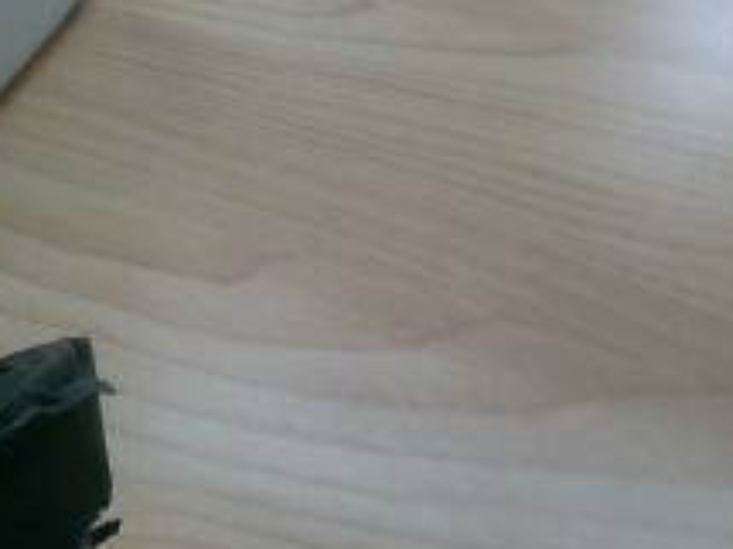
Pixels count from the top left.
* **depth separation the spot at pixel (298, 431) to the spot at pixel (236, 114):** 0.053 m
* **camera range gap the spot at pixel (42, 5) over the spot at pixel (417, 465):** 0.071 m
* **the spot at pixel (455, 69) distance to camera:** 0.218 m
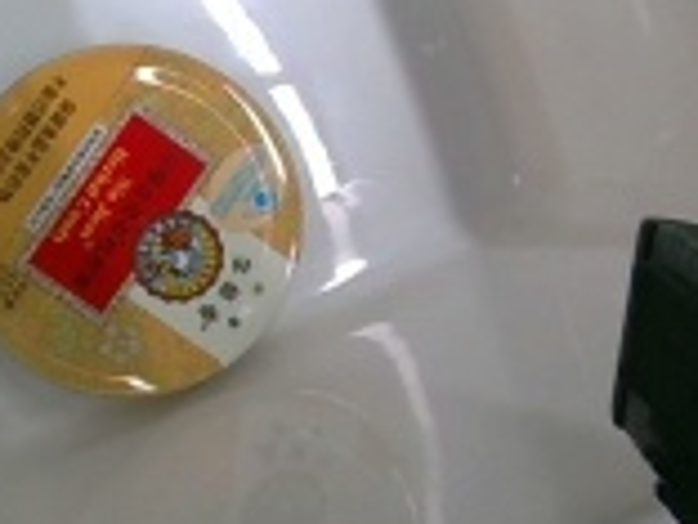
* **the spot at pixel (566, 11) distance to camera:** 0.222 m
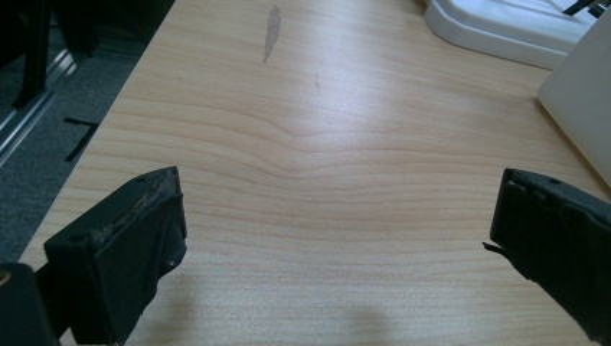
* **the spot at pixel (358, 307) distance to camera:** 0.109 m
